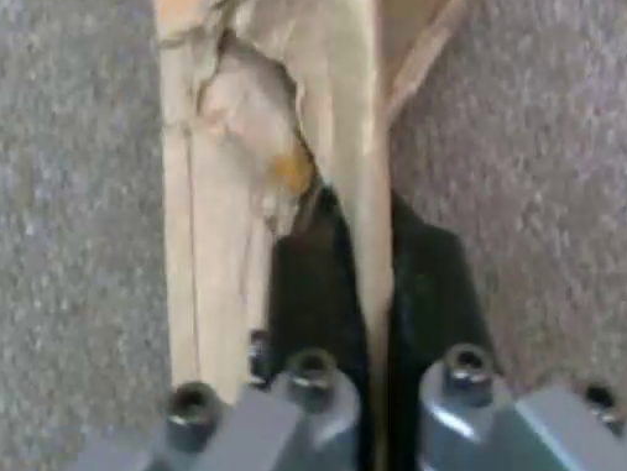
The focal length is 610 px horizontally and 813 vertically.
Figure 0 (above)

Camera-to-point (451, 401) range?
Somewhere near 9 cm.

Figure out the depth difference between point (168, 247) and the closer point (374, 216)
Point (168, 247) is farther by 3 cm.

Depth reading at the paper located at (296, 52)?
13 cm.

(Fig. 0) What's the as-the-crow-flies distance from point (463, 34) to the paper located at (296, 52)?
Looks like 5 cm.

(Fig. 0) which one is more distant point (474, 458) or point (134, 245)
Point (134, 245) is the more distant one.

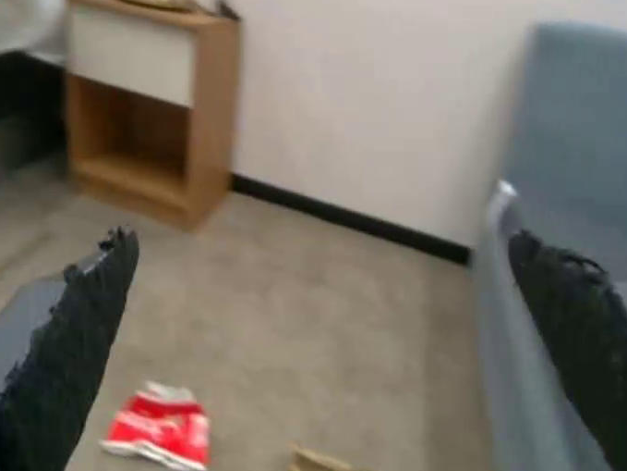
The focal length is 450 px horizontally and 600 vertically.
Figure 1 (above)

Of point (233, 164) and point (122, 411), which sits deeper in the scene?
Point (233, 164) sits farther back.

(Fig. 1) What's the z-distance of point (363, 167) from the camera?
That's 147 cm.

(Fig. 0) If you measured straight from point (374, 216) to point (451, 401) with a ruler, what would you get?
About 3 cm, straight-line.

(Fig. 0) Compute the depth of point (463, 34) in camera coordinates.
That's 16 cm.

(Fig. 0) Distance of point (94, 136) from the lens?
About 16 cm from the camera.

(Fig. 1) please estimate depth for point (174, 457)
It's roughly 70 cm from the lens.

